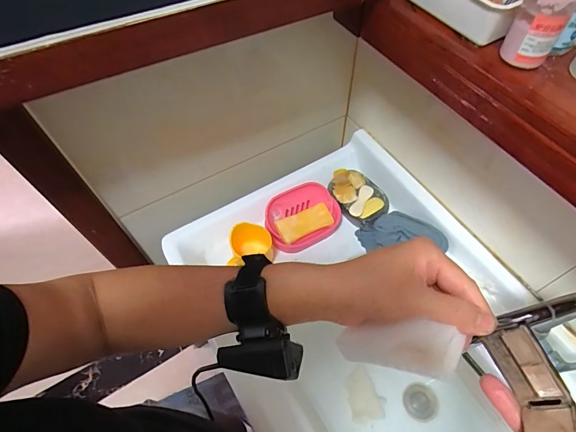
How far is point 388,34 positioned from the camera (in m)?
0.47

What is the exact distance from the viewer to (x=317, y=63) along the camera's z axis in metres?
0.72

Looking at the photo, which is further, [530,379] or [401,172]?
[401,172]

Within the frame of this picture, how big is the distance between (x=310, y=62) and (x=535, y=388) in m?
0.64

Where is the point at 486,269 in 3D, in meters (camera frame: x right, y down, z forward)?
(0.360, 0.097, 0.635)

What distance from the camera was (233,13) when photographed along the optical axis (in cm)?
37.8

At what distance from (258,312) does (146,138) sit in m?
0.43

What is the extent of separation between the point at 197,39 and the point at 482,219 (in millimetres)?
538

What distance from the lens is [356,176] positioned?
79.6 centimetres

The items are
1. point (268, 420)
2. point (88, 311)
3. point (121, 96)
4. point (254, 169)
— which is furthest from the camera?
point (254, 169)

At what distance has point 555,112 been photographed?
12.77 inches

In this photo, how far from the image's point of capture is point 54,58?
321 mm

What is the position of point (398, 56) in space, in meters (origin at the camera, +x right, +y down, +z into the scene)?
(0.145, -0.208, 0.470)

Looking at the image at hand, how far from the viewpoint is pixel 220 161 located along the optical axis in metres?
0.77

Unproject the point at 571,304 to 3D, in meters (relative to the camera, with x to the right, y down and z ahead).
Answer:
(0.316, 0.099, 0.385)

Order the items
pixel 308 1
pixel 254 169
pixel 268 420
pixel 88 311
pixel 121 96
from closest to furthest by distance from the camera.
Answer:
pixel 88 311 → pixel 308 1 → pixel 121 96 → pixel 268 420 → pixel 254 169

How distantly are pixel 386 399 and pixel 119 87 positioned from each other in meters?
0.71

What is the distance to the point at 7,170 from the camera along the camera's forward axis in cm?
219.0

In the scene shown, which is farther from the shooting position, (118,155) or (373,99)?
(373,99)

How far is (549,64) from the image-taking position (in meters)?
0.36

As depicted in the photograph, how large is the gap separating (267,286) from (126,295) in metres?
0.12

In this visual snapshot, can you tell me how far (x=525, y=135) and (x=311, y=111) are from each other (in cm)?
52.7

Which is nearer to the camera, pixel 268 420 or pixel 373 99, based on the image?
pixel 268 420
